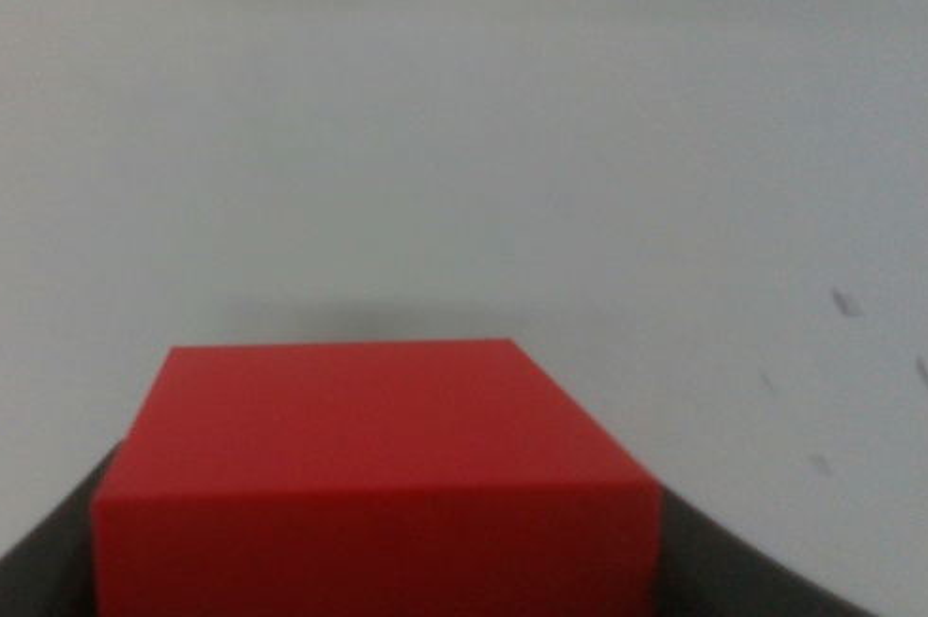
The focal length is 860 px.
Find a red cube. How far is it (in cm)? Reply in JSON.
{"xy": [375, 475], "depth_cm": 9.1}
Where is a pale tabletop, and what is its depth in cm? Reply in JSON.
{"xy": [298, 163], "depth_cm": 24.7}
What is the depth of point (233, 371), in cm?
14.4
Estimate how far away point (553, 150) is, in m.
0.25
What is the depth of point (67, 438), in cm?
24.6
